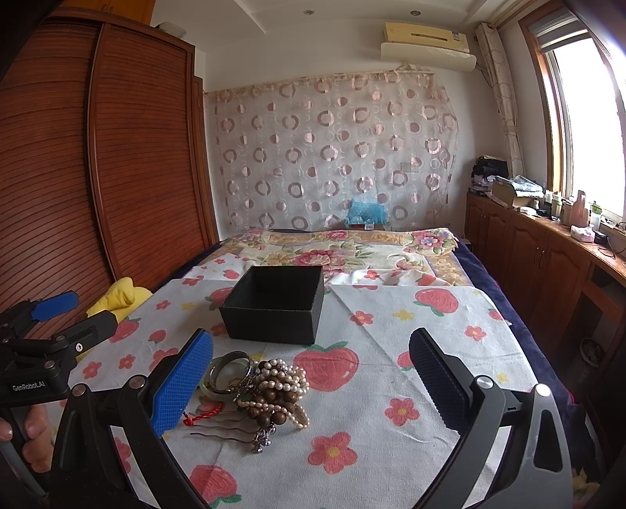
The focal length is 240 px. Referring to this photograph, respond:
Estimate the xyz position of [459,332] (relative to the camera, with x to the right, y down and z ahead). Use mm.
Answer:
(210, 98, 288)

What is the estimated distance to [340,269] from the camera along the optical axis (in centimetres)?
111.3

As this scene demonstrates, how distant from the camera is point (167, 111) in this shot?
913 mm

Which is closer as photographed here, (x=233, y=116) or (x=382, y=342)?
(x=382, y=342)

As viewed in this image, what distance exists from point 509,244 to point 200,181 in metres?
2.06

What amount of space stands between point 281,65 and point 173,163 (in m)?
1.52

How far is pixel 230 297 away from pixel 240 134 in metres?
2.16

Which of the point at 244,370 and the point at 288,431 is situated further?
the point at 244,370

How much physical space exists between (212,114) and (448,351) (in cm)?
258.3

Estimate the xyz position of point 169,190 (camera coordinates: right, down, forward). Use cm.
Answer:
(-74.1, -38.4, 105.8)

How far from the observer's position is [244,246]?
1.38 m

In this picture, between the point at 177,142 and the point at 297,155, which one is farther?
the point at 297,155

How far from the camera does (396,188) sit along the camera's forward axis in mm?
1982

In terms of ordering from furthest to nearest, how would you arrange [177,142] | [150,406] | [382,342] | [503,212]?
1. [503,212]
2. [177,142]
3. [382,342]
4. [150,406]

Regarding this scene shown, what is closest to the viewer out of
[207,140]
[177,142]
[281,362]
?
[281,362]

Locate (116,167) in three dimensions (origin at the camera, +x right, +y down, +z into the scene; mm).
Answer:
(-805, -396, 690)

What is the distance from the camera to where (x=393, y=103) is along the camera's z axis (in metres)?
1.66

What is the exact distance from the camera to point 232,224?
7.803 feet

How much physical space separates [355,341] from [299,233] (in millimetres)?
1315

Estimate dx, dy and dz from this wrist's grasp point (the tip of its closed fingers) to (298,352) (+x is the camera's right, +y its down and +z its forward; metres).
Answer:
(-0.018, 0.078, 0.166)

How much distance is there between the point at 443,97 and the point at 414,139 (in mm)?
538

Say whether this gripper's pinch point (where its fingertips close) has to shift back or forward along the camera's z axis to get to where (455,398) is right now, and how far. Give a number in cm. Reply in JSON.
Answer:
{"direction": "back", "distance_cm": 6.9}

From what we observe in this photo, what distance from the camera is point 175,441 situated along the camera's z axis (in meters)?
0.17

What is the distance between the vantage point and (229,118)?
1.92 metres

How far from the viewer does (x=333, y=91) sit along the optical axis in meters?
1.71

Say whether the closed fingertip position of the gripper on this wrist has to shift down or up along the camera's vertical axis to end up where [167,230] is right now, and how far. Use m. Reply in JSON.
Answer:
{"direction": "up", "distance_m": 0.209}

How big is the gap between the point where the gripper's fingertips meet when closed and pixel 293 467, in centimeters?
14.6
